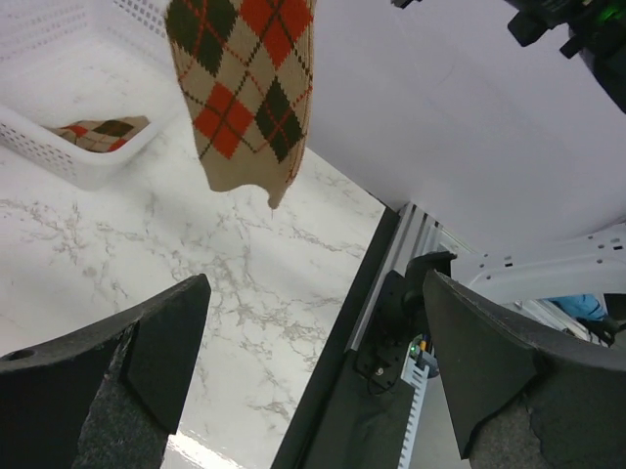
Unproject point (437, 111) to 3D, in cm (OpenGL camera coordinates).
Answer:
(20.8, 21.7, -66.7)

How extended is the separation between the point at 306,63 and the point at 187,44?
0.192ft

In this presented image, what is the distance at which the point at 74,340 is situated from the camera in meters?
0.086

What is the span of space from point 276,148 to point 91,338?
0.167 metres

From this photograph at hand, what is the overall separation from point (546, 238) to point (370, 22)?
51.5 centimetres

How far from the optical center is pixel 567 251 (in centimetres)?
40.9

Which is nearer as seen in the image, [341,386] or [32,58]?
[341,386]

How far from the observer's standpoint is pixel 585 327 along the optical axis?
0.863 m

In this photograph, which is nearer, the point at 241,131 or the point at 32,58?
the point at 241,131

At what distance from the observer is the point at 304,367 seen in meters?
0.481

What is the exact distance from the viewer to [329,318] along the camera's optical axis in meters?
0.542

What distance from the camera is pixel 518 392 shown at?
0.080 m

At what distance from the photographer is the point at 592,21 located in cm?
24.0

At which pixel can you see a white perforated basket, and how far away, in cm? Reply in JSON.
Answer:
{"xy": [59, 147], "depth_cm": 37.2}

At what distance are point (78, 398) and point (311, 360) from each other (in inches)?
17.37

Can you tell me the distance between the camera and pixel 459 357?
0.373 ft

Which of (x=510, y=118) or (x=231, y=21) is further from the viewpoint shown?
(x=510, y=118)

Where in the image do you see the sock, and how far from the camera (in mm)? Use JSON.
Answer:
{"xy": [245, 88], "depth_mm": 211}

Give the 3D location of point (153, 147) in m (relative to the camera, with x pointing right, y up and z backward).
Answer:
(-0.242, 0.130, -0.555)
